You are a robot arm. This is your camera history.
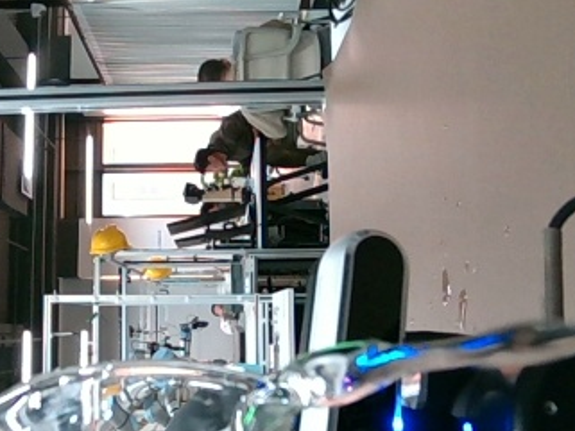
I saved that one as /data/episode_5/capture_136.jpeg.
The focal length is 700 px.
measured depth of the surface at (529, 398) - 7.3 in
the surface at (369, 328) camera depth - 8.8 in
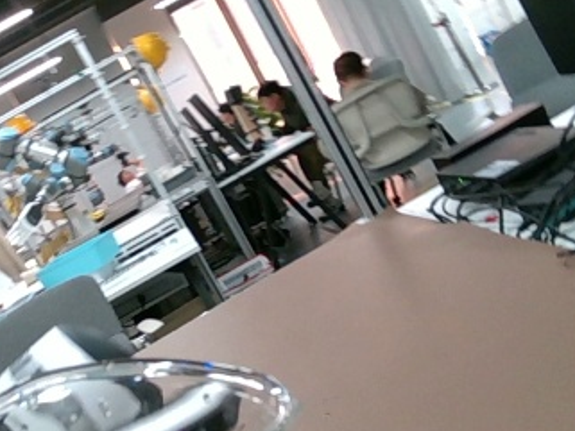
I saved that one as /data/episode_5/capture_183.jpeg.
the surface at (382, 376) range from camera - 31.6 in
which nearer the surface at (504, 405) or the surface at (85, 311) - The surface at (504, 405)
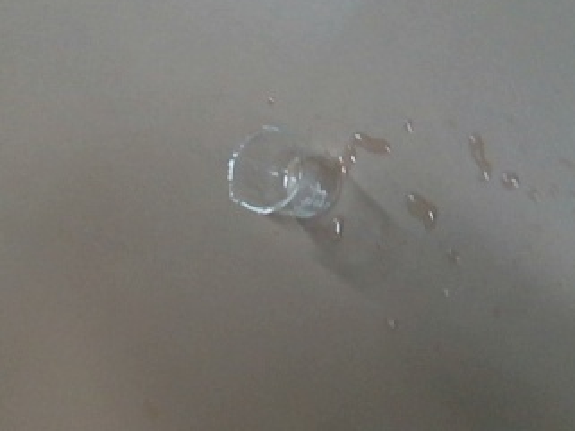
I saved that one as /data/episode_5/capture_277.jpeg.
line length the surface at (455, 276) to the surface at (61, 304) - 12.5 in
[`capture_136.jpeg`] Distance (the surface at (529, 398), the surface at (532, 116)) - 13.8 in
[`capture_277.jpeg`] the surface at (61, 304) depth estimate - 21.8 in
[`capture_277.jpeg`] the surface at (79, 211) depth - 21.9 in
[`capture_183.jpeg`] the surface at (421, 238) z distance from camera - 47.3 in
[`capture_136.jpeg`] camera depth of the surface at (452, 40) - 26.0 in
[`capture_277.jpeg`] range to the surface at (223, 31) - 19.9 in
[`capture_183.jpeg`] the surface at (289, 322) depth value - 44.6 in
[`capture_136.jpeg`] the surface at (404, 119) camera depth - 32.5 in
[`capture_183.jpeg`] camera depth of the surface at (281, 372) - 37.2 in
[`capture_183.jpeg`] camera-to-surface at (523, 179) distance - 45.2 in
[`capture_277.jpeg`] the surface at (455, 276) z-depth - 16.2 in
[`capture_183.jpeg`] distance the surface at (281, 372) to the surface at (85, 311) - 59.4 in
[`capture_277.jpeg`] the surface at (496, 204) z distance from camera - 16.0 in
